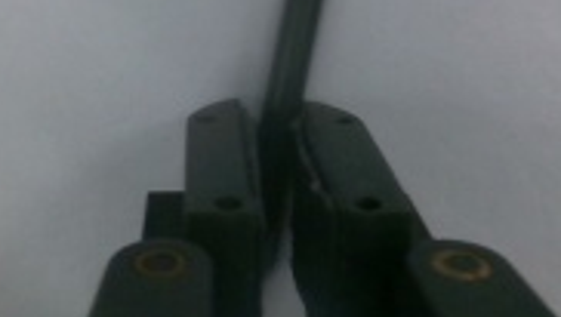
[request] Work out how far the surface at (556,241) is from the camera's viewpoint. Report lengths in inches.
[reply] 4.6 inches
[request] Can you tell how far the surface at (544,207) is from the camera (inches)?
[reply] 4.5 inches
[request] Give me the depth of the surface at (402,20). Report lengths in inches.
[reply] 4.1 inches
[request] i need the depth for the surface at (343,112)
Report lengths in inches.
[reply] 4.0 inches
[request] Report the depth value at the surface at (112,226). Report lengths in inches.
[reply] 4.4 inches
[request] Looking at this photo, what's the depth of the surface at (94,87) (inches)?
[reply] 4.1 inches
